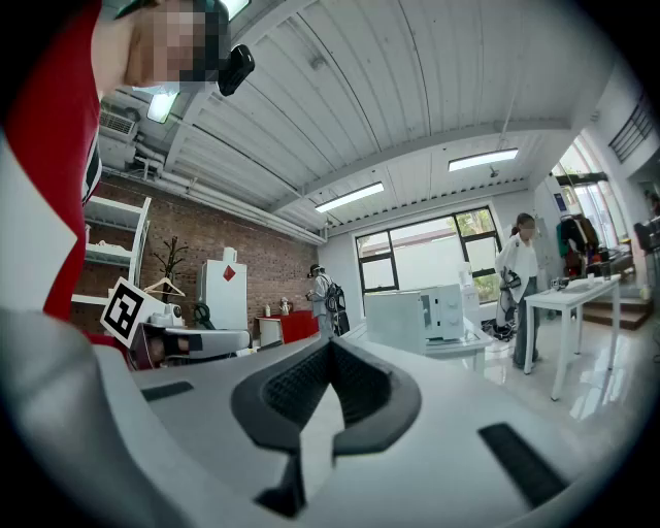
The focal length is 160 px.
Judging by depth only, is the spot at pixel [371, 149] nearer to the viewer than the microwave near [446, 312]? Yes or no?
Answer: No
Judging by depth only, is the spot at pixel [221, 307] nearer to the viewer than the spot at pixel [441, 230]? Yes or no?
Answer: Yes
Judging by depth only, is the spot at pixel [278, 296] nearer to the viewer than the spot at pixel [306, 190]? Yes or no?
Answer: No
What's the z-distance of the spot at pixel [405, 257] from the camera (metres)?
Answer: The camera is 3.37 m from the spot at pixel [405, 257].
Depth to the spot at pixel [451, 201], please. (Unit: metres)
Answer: 2.68 m, roughly.
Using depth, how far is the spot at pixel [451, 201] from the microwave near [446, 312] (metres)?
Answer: 3.31 m
